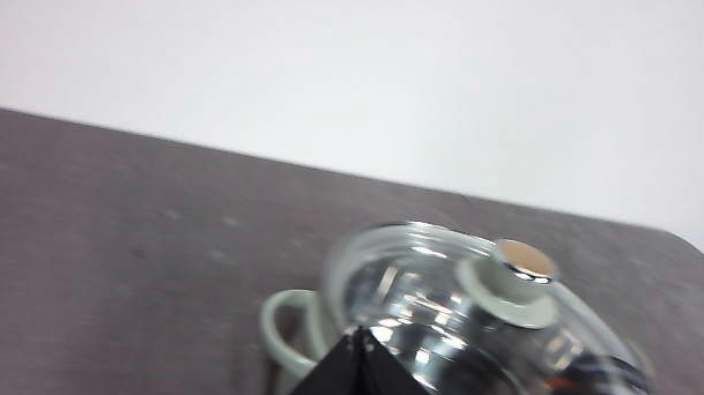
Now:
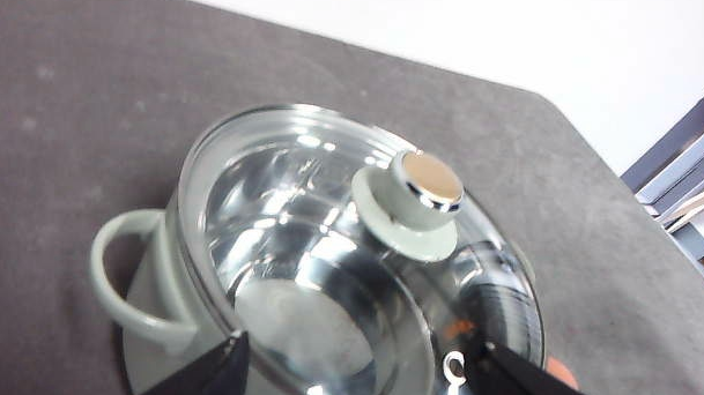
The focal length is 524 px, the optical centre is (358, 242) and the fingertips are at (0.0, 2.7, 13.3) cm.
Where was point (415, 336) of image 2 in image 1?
out of view
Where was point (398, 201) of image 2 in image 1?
[498, 277]
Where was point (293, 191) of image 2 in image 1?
[412, 297]
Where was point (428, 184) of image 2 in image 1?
[524, 263]
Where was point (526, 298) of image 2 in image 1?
[641, 384]
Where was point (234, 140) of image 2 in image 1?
[364, 248]
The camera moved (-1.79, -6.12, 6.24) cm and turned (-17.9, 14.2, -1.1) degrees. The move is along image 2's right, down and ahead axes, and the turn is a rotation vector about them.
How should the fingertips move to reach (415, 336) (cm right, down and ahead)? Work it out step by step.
Same point in image 1: out of view, so can't triangulate
Depth ≈ 39.4 cm
Right of the camera = (x - centre x) × depth / focal length = (415 - 358) × 39.4 / 524 = 4.3 cm
Down from the camera = (y - centre y) × depth / focal length = (336 - 242) × 39.4 / 524 = 7.1 cm
Offset = (right, down, depth) - fingertips = (4.3, 7.1, 39.4) - (0.0, 2.7, 13.3) = (4.3, 4.4, 26.1) cm
Between the fingers? no
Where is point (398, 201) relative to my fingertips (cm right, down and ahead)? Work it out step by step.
Same point in image 1: (498, 277)
Lens distortion: small
Without the rotation = (498, 277) rotated by (17.9, -14.2, 1.1) degrees = (367, 113)
Disparity in y = 113 - 201 = -88 px
Pixels from centre = 113 - 242 = -129 px
Depth = (focal length × move down - pixels from centre × move ahead) / disparity = (524 × (-6.12) - (-129) × 6.24) / (-88) = (-3206.88 - (-804.96)) / (-88) = -2401.92 / (-88) = 27.3 cm
Right of the camera = (x - centre x) × depth / focal length = (398 - 358) × 27.3 / 524 = 2.1 cm
Down from the camera = (y - centre y) × depth / focal length = (201 - 242) × 27.3 / 524 = -2.1 cm
Offset = (right, down, depth) - fingertips = (2.1, -2.1, 27.3) - (0.0, 2.7, 13.3) = (2.1, -4.8, 14.0) cm
Between the fingers? no
